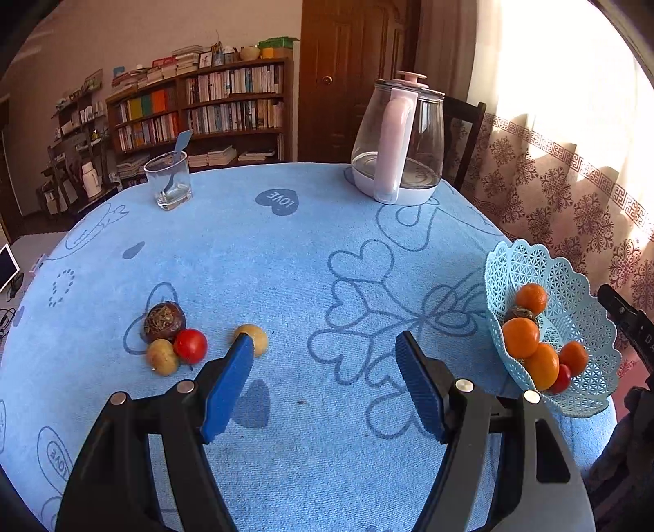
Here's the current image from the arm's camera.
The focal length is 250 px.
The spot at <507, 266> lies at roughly 23.2 centimeters from the camera.
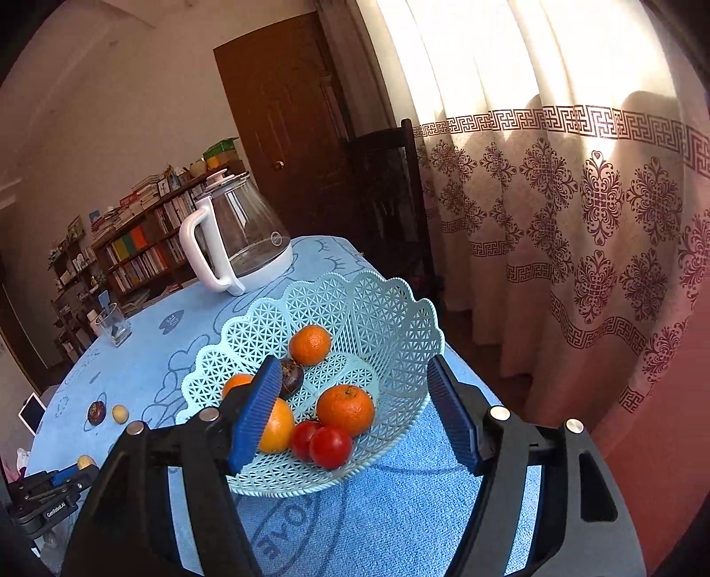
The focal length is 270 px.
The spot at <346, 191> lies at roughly 194.1 centimeters from the camera.
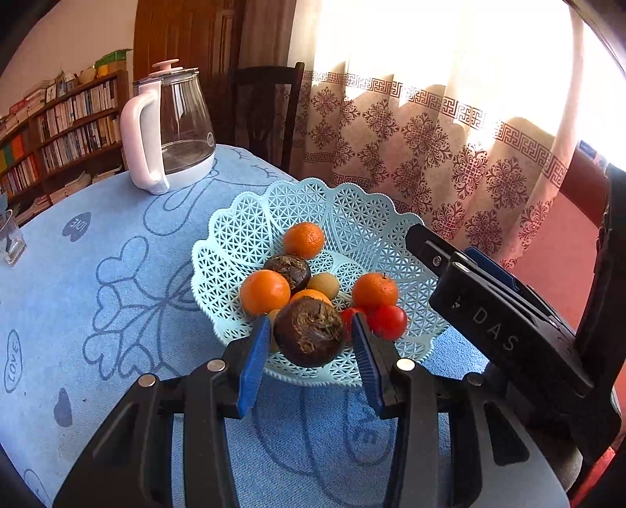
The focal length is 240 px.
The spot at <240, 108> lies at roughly 110.2 centimeters from the camera.
